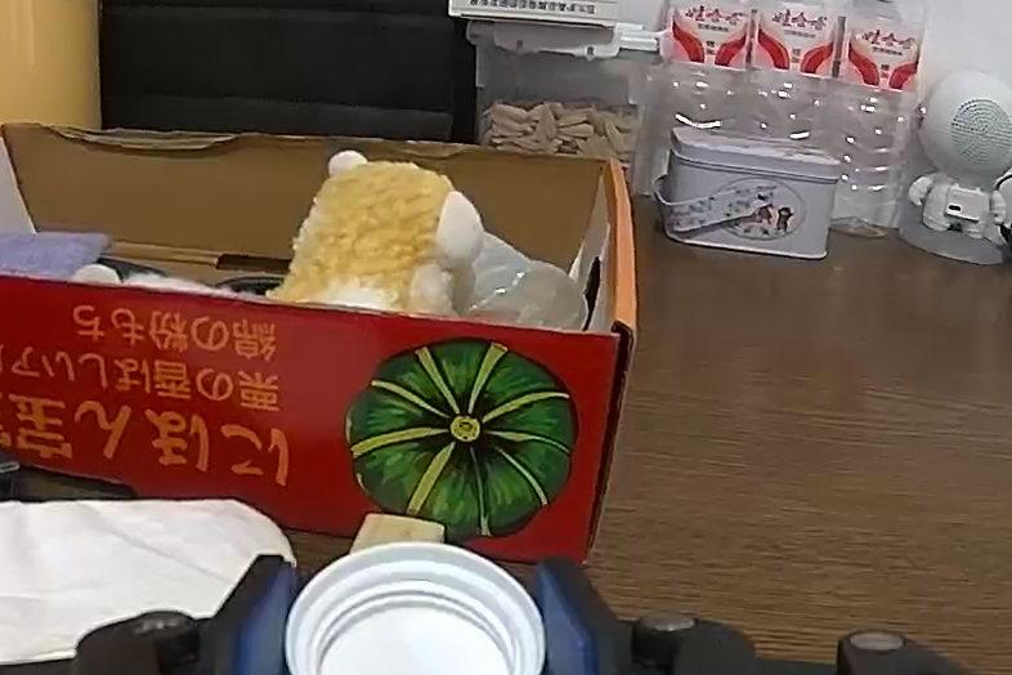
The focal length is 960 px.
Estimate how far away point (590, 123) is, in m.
0.57
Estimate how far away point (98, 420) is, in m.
0.27
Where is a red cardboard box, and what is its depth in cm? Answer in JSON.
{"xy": [317, 414], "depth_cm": 25.2}
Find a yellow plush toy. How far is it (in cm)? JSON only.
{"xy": [388, 233], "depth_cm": 28.2}
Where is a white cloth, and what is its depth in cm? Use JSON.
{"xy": [30, 577], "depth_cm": 20.0}
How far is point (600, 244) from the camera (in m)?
0.36
